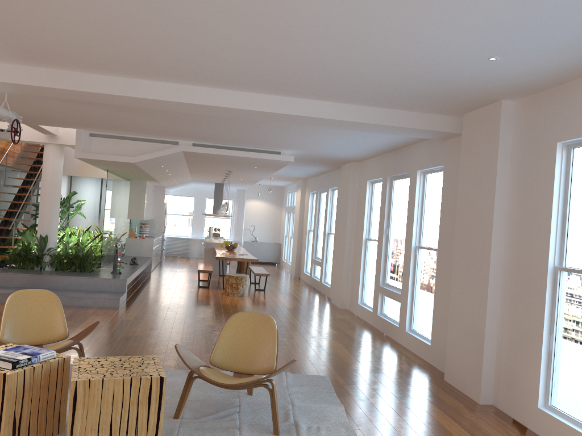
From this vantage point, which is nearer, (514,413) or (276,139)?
(514,413)

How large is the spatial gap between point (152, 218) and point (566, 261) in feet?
41.1

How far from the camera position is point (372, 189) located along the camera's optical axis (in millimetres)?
8685

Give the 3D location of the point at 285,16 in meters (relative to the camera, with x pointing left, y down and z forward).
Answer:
(0.03, -1.24, 3.09)

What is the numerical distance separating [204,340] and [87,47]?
363 centimetres

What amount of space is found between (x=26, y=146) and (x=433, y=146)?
971cm

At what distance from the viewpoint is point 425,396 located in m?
4.71

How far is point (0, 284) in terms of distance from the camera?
8.04 metres

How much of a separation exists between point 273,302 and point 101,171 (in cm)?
642

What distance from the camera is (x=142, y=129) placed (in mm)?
7277

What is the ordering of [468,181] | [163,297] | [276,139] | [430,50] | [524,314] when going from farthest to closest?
[163,297]
[276,139]
[468,181]
[524,314]
[430,50]

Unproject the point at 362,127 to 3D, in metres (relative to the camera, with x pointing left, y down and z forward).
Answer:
(-0.79, -0.99, 5.52)

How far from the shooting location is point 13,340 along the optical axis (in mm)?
4328

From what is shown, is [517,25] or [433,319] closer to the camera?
[517,25]

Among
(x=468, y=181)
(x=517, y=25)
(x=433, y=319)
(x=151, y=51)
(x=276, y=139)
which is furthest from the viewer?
(x=276, y=139)

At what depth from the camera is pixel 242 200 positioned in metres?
18.0

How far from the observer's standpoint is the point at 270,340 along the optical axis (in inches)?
163

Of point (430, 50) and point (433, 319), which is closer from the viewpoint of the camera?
point (430, 50)

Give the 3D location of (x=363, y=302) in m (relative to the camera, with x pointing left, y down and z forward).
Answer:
(-1.24, 1.45, 8.64)

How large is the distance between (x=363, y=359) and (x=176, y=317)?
9.79ft

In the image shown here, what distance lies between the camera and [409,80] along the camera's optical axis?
4229mm

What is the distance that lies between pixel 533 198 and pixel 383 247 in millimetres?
3565

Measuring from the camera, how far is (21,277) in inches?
318
